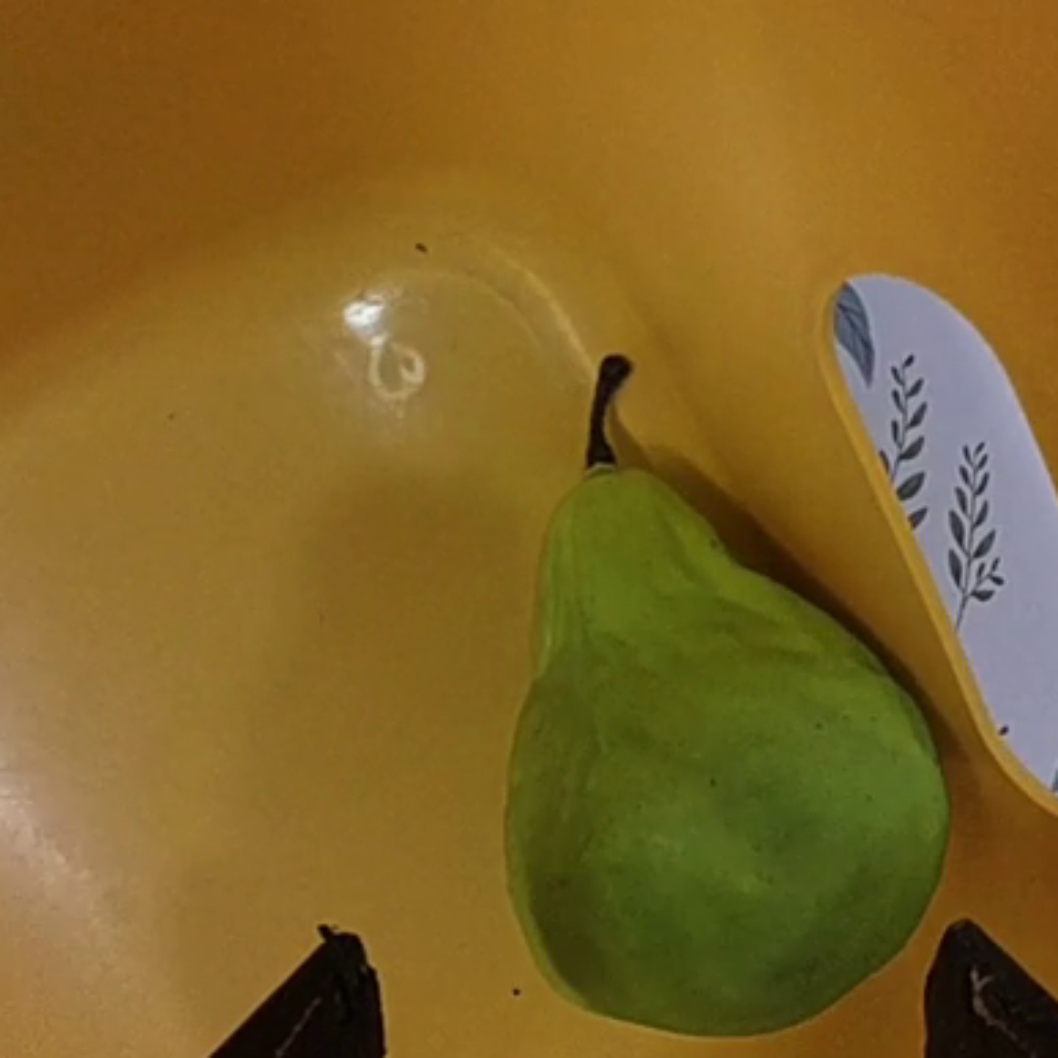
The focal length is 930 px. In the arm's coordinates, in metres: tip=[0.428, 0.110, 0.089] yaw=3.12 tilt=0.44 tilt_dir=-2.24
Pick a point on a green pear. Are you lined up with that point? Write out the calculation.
Green pear: at (728, 805)
Spot straight below the gripper: (612, 905)
Offset right in the picture ≈ 0.016 m
Offset up in the picture ≈ 0.011 m
Picture right, in the arm's axes = (cos(yaw), sin(yaw)) = (cos(3.12), sin(3.12)) = (-1.000, 0.022)
Picture up, in the arm's axes = (-sin(yaw), cos(yaw)) = (-0.022, -1.000)
Move = offset right · picture right + offset up · picture up = 0.016 · (-1.000, 0.022) + 0.011 · (-0.022, -1.000) = (-0.016, -0.011) m
Goal = tip + move = (0.428, 0.110) + (-0.016, -0.011) = (0.412, 0.099) m
Distance to move = √((-0.016)² + (-0.011)²) = 0.019 m
Lined up (within 0.02 m)? 0.019 < 0.02, so yes
